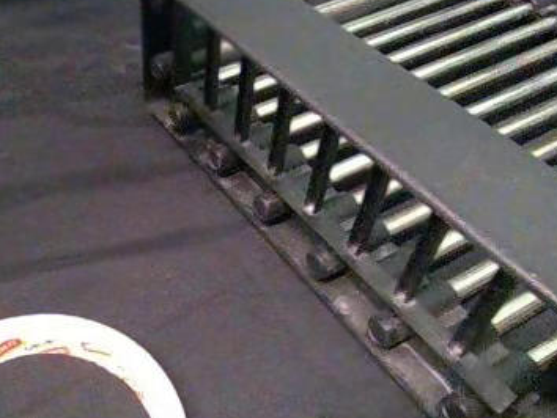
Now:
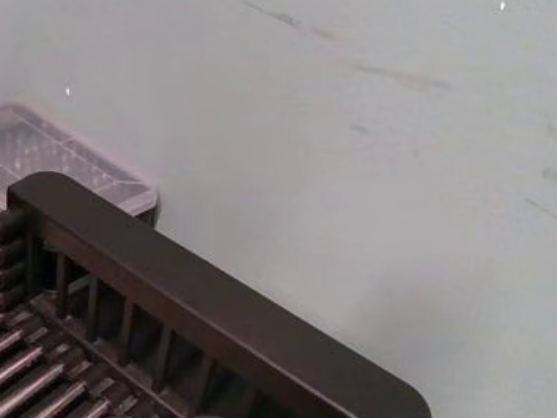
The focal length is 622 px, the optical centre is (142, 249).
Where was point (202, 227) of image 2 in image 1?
out of view
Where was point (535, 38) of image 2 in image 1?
out of view
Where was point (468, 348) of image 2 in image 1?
out of view
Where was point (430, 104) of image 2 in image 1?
out of view
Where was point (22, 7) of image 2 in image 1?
out of view
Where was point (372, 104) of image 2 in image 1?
out of view
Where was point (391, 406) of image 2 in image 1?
out of view
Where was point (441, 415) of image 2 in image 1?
out of view
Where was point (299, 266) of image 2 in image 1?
out of view
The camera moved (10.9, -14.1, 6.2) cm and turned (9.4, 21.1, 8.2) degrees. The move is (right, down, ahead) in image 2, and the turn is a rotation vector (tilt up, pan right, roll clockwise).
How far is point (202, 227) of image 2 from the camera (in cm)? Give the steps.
Same point in image 1: out of view, so can't triangulate
Depth by eye ≈ 38.3 cm
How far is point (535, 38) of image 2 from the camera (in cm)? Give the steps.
Same point in image 1: out of view, so can't triangulate
Depth by eye ≈ 21.9 cm
